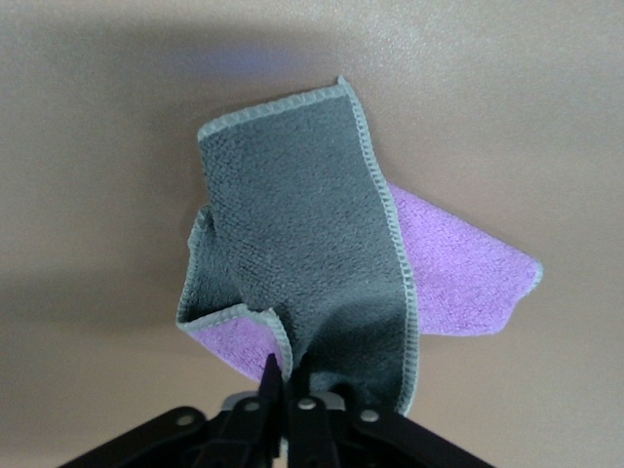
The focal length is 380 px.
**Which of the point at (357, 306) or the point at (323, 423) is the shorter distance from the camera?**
the point at (323, 423)

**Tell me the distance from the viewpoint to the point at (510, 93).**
around 151 mm

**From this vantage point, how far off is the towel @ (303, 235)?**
around 144 mm

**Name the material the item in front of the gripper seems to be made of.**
Soft fabric, likely microfiber

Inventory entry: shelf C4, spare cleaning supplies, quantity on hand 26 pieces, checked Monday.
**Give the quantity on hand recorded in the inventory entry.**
26 pieces

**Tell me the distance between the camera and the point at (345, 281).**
around 143 mm

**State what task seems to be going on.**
Handling or folding a cloth

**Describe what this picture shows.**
A black robotic gripper is at the edge of a crumpled grey and purple cloth lying on a plain beige surface.

